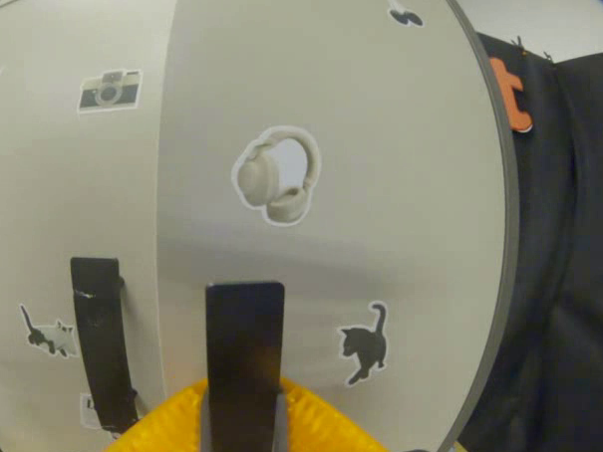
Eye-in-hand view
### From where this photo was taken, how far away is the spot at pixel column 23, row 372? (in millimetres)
It's about 136 mm away.

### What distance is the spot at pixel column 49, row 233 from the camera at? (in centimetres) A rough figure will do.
Close to 15 cm.

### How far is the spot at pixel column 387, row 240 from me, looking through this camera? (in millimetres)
The spot at pixel column 387, row 240 sits about 181 mm away.

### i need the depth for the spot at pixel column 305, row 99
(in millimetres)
Somewhere near 165 mm.

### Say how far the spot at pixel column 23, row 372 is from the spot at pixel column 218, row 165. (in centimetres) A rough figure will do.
They're about 21 cm apart.

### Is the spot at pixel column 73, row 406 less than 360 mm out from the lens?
Yes

